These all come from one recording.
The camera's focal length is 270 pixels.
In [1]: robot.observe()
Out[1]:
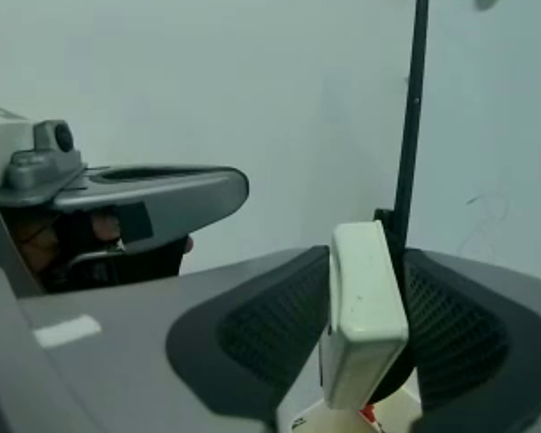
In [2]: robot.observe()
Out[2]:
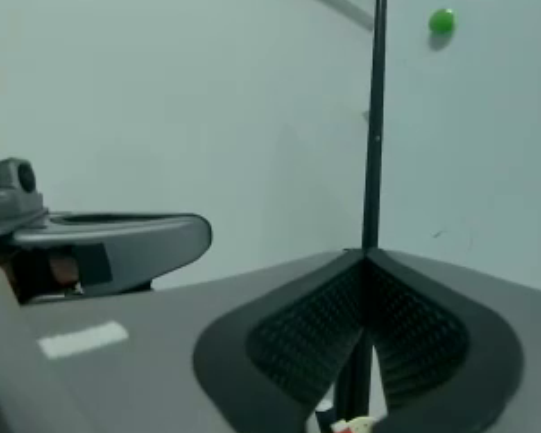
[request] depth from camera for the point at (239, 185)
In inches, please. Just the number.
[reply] 34
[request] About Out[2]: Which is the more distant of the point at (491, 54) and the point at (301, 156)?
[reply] point at (301, 156)
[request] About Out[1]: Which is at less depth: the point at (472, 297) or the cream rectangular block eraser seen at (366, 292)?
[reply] point at (472, 297)
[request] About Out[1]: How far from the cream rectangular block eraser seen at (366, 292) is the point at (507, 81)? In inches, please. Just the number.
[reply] 7
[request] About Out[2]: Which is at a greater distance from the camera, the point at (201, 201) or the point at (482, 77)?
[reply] point at (201, 201)
